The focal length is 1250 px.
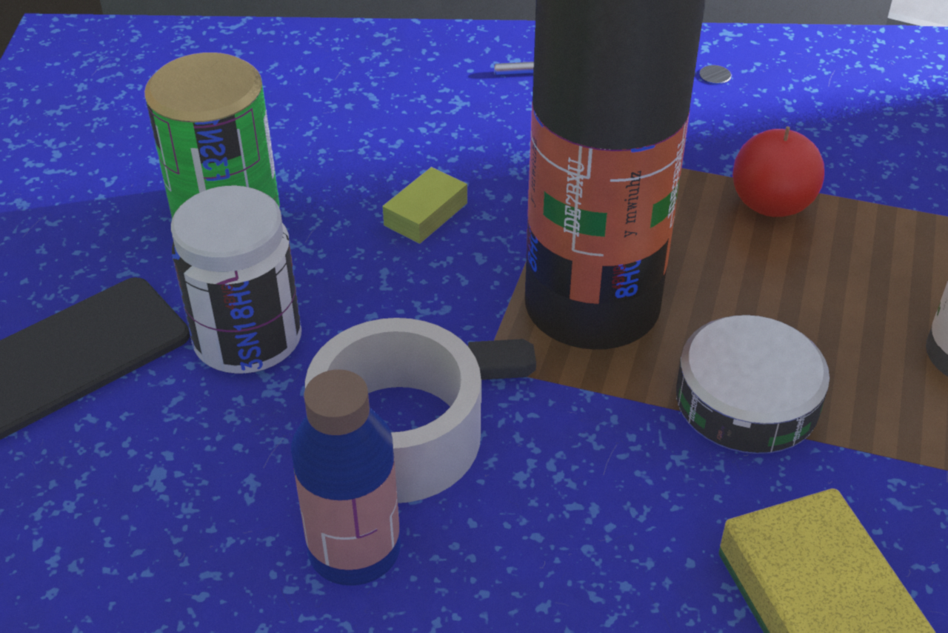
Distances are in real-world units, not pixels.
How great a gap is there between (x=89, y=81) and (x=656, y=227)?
505 millimetres

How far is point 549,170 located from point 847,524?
0.815 ft

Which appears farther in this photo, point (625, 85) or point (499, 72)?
point (499, 72)

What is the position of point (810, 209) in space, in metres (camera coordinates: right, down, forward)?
(0.235, -0.075, 0.877)

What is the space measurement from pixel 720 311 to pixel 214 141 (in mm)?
339

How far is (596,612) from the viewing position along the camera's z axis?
64.9 centimetres

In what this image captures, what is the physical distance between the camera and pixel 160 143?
2.629 ft

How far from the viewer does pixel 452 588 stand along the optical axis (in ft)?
2.163

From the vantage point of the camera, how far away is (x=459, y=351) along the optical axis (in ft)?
2.344

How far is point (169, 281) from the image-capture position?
826mm

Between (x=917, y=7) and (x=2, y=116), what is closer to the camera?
(x=2, y=116)

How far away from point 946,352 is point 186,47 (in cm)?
63.1

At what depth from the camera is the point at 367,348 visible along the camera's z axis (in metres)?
0.730

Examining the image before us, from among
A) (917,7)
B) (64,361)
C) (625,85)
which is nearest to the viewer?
(625,85)

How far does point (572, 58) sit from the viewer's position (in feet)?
2.104

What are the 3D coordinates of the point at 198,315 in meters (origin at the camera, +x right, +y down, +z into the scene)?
(-0.161, -0.001, 0.734)

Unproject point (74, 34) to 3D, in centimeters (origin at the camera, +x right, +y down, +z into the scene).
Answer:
(-33.0, -23.3, 103.7)

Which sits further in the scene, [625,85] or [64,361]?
[64,361]

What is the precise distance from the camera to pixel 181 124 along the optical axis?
77.6 centimetres

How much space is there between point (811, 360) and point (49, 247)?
50.4cm

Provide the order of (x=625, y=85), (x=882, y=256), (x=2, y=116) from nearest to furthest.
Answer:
(x=625, y=85) < (x=882, y=256) < (x=2, y=116)

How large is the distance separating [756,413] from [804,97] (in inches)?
14.47

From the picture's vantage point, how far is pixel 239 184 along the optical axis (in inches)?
32.12
